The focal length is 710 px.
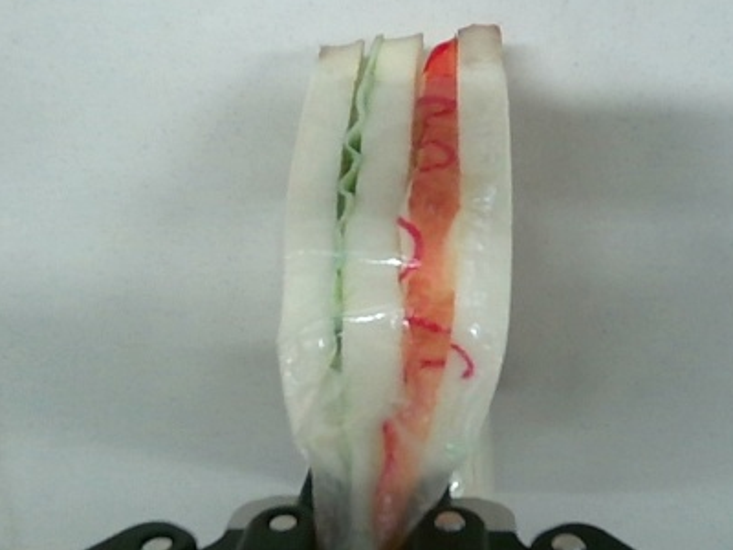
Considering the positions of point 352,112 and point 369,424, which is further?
point 352,112

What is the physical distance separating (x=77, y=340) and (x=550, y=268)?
6.23 inches

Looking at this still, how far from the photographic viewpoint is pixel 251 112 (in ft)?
0.703

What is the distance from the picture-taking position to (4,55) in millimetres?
215

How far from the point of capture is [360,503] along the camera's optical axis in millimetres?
135

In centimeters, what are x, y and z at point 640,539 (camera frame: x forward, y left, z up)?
(25.9, -10.2, -9.8)

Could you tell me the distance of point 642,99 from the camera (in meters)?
0.200

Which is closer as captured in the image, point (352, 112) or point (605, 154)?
point (352, 112)

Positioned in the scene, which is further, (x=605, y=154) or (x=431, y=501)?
(x=605, y=154)

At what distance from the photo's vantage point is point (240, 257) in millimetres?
232

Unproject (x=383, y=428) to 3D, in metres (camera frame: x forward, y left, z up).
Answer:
(0.137, -0.004, -0.029)

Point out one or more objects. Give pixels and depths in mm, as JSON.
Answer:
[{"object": "sandwich", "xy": [394, 323], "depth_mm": 141}]

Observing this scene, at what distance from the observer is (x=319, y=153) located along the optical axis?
0.160 m

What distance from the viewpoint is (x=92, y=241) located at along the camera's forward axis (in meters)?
0.235

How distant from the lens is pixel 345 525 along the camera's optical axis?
0.443ft

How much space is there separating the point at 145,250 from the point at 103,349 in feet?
0.132

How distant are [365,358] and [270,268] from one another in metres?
0.100

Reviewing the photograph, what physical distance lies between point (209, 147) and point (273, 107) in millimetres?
24
